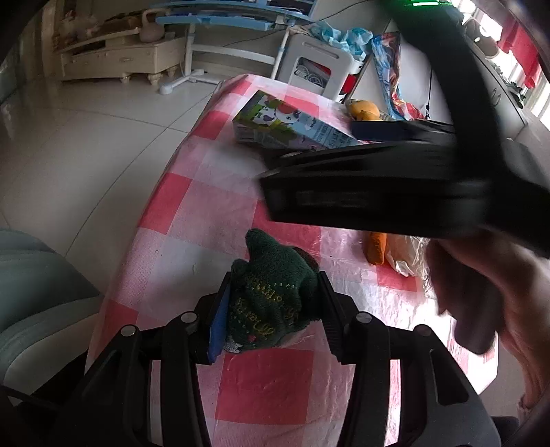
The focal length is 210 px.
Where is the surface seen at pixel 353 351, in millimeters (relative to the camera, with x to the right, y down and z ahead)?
(30, 47, 64)

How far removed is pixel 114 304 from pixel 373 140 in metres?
0.232

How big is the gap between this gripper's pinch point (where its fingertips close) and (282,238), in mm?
37

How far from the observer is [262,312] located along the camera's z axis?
9.4 cm

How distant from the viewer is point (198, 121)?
8.26 inches

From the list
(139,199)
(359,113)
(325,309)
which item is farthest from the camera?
(139,199)

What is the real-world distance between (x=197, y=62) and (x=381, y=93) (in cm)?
125.8

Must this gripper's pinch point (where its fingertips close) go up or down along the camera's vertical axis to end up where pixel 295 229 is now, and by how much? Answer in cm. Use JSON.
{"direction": "up", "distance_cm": 3.0}

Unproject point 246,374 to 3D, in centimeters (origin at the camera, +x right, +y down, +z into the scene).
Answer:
(-1.6, 8.8, 10.0)

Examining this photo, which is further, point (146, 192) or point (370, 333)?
point (146, 192)

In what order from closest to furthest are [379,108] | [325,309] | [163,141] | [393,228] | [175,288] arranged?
[393,228] < [325,309] < [175,288] < [163,141] < [379,108]

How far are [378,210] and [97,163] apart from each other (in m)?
0.962

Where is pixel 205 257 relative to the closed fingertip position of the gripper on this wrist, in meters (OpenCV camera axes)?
(-0.045, -0.013, 0.002)

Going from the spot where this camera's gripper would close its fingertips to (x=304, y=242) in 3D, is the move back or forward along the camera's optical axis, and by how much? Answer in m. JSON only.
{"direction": "forward", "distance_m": 0.031}

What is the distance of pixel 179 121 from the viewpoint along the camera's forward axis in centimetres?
85.1

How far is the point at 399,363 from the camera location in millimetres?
124

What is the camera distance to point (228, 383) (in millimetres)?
94

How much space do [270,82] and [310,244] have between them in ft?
0.963

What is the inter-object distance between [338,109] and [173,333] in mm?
372

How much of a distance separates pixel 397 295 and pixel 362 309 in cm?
4.6

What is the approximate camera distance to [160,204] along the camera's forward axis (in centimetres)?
14.1

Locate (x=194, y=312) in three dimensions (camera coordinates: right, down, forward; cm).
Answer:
(-3.3, 3.8, 7.9)

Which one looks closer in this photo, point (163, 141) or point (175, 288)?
point (175, 288)

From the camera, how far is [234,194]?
0.166 meters

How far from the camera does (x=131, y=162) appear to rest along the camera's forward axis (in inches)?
25.97

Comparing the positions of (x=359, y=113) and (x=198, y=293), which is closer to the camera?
(x=198, y=293)

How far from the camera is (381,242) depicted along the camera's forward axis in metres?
0.165
